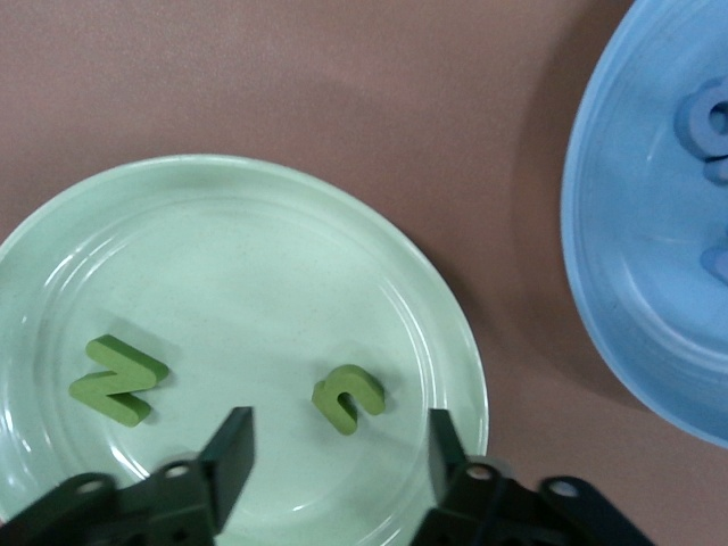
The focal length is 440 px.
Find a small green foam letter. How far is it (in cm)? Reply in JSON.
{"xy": [349, 381], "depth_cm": 17.3}
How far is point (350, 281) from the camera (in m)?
0.172
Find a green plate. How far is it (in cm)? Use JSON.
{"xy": [236, 267], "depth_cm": 17.3}
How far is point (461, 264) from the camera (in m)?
0.174
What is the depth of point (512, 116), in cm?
16.3
